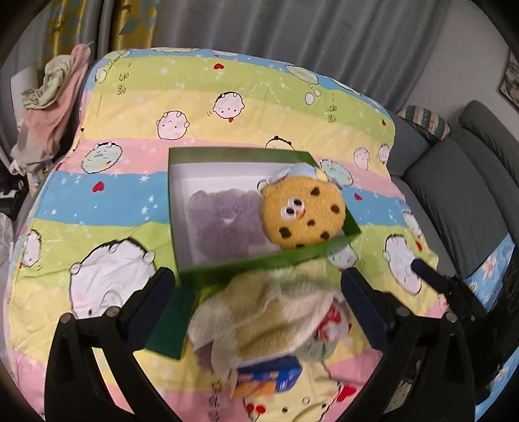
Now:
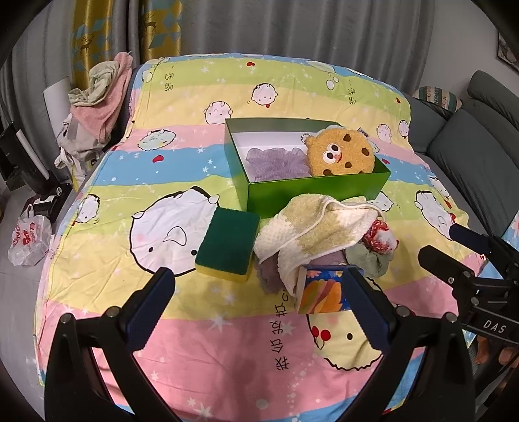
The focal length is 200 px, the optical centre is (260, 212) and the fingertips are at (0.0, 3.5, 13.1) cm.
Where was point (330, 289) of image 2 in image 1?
[263, 384]
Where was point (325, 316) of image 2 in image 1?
[260, 397]
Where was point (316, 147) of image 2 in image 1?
[274, 200]
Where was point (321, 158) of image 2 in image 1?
[278, 214]
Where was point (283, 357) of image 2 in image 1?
out of view
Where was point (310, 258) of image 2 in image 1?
[243, 362]
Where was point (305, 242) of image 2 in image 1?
[242, 336]
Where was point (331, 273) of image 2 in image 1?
[265, 374]
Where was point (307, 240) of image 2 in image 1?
[245, 333]
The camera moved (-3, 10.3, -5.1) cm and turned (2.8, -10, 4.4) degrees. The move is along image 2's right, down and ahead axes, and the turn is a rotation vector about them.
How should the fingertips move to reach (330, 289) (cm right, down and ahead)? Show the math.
Match in image 1: (263, 384)
Lens distortion: too large to triangulate
Depth by eye: about 18.4 cm
Right of the camera: about 7.1 cm
Down from the camera: about 7.9 cm
From the fingertips = (right, down, depth) - fingertips = (7.1, 7.9, 18.4) - (0.0, 3.5, 13.1) = (7.1, 4.4, 5.3) cm
Between the fingers? no
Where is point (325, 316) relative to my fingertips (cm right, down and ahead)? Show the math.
Match in image 1: (260, 397)
Lens distortion: too large to triangulate
Depth by eye: about 20.0 cm
Right of the camera: about 7.6 cm
Down from the camera: about 12.1 cm
From the fingertips = (right, down, depth) - fingertips = (7.6, 12.1, 20.0) - (0.0, 3.5, 13.1) = (7.6, 8.6, 6.9) cm
Between the fingers? no
